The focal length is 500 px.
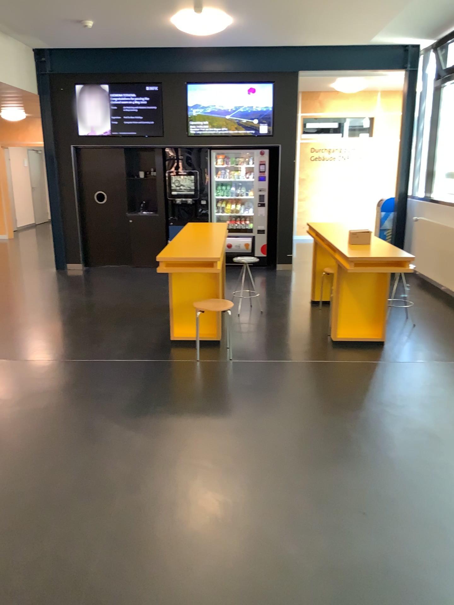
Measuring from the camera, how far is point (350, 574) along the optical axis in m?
2.02

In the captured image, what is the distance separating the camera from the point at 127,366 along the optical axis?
13.4 feet

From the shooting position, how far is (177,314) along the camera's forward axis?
4.61 metres

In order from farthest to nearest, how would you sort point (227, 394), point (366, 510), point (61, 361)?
point (61, 361) > point (227, 394) > point (366, 510)

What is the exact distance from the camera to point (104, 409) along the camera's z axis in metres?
3.38

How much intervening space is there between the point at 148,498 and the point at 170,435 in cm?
61

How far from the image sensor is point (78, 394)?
3.58 metres

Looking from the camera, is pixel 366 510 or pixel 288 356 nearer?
pixel 366 510

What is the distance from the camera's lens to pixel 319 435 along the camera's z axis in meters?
3.06

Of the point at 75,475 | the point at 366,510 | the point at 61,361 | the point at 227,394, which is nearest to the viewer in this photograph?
the point at 366,510

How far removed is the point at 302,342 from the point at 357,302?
612 millimetres

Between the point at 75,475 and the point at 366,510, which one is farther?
the point at 75,475

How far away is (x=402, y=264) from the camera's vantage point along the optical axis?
3.98 metres

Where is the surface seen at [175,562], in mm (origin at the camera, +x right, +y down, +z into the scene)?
(-211, 1100, 2072)

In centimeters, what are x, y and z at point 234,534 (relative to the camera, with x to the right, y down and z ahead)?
(4, 106, 223)

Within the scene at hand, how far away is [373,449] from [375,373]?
44.6 inches

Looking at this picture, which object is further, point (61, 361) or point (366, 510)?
point (61, 361)

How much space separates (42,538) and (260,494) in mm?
1023

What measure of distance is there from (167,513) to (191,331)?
2.38 m

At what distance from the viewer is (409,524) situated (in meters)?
2.29

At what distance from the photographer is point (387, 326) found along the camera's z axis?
16.4ft

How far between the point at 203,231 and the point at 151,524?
245 centimetres

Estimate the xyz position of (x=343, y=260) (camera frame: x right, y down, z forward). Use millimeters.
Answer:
(931, -286, 4004)
